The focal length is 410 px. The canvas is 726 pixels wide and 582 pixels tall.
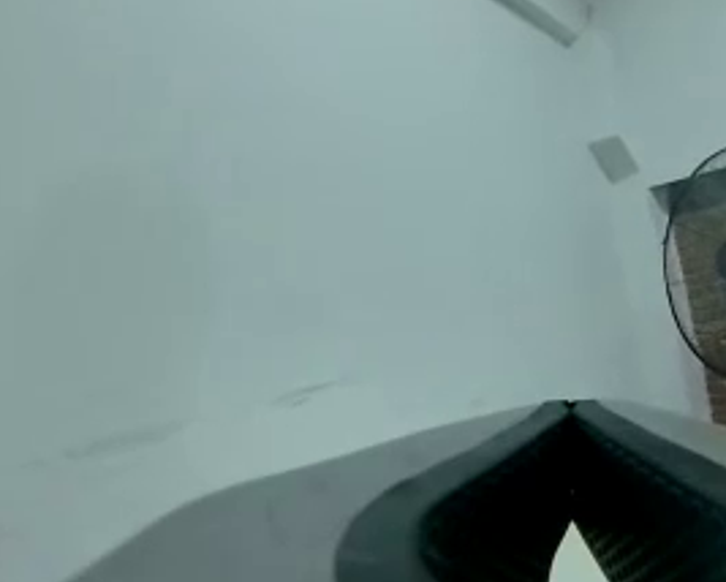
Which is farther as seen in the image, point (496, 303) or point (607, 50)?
point (607, 50)

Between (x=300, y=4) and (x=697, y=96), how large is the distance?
1507 millimetres

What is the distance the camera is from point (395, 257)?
898 millimetres

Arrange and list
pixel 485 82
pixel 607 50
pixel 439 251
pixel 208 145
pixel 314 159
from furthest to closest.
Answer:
pixel 607 50
pixel 485 82
pixel 439 251
pixel 314 159
pixel 208 145

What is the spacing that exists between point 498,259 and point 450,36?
67.5 cm

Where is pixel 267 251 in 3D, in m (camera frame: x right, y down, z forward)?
(-0.164, -0.064, 0.759)

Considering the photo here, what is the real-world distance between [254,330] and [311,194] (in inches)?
10.38

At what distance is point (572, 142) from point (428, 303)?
0.997m

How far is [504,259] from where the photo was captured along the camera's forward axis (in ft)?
3.554

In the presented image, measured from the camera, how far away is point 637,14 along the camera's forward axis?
127.9 centimetres

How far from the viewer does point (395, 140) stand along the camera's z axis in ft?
3.029

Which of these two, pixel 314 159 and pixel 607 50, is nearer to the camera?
pixel 314 159

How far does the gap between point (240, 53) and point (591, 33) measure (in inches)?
62.98

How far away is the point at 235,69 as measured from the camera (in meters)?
0.735

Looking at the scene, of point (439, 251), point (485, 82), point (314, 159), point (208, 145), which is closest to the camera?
point (208, 145)

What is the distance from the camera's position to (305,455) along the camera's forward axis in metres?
0.752

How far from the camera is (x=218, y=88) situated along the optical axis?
2.356 feet

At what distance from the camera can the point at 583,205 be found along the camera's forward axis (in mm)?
1373

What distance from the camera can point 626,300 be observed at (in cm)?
148.8

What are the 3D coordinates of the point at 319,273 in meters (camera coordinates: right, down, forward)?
(-0.079, -0.031, 0.806)

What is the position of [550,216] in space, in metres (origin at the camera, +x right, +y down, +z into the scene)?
(0.597, -0.236, 1.236)

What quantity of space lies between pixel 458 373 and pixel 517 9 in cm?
133.3

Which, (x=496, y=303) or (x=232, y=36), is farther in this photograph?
(x=496, y=303)
